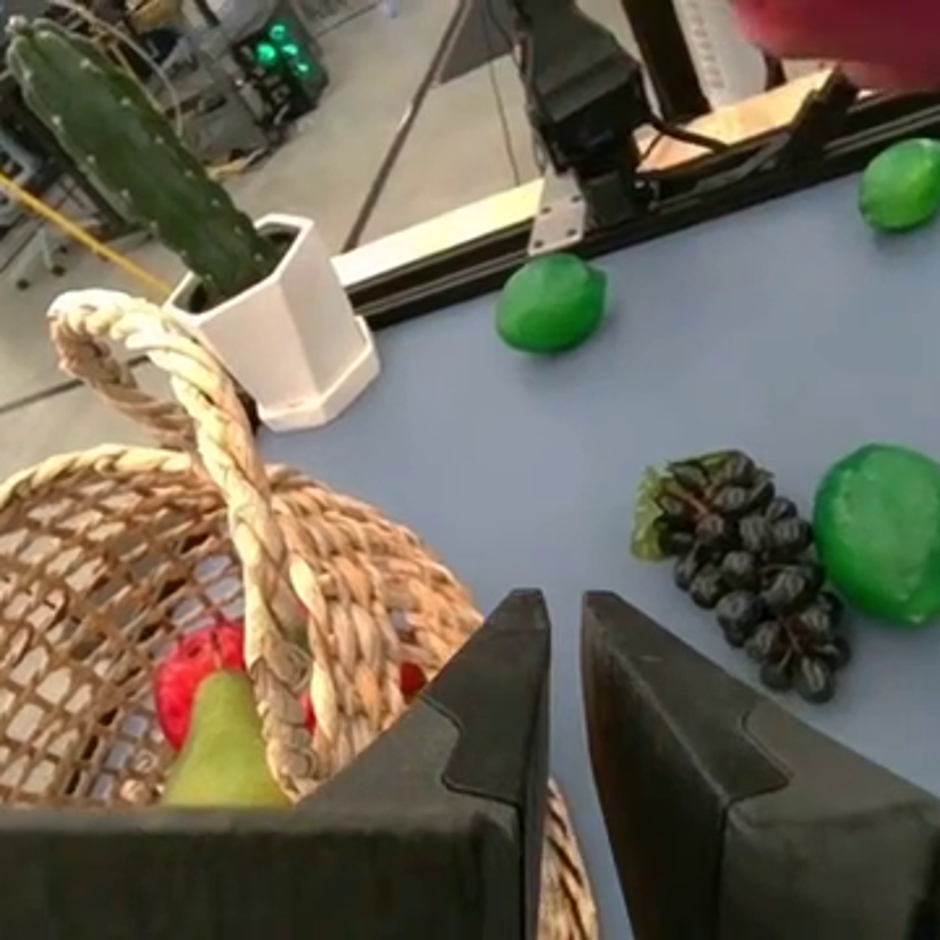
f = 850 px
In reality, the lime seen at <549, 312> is 8 centimeters wide.
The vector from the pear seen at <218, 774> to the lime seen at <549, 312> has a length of 38 centimeters.
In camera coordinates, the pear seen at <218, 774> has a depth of 40 centimeters.
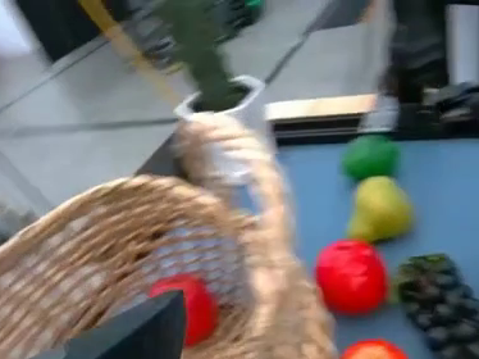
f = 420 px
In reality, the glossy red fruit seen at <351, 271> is 8 centimeters wide.
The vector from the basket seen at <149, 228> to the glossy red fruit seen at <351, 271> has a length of 21 centimeters.
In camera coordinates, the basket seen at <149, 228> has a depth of 42 centimeters.
